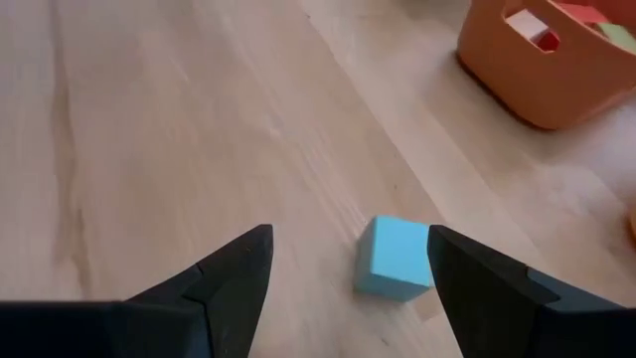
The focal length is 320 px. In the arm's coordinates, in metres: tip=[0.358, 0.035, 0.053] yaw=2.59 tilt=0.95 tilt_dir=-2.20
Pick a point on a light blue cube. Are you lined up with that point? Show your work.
Light blue cube: at (396, 257)
Where the gripper would land, going straight down: (327, 287)
Gap right in the picture ≈ 0.029 m
Gap up in the picture ≈ 0.007 m
Picture right, in the arm's axes = (cos(yaw), sin(yaw)) = (cos(2.59), sin(2.59)) = (-0.852, 0.524)
Picture up, in the arm's axes = (-sin(yaw), cos(yaw)) = (-0.524, -0.852)
Move = gap right · picture right + gap up · picture up = 0.029 · (-0.852, 0.524) + 0.007 · (-0.524, -0.852) = (-0.028, 0.009) m
Goal = tip + move = (0.358, 0.035) + (-0.028, 0.009) = (0.330, 0.044) m
Distance to move = √((-0.028)² + 0.009²) = 0.029 m
Lined up (within 0.02 m)? 0.029 ≥ 0.02, so no
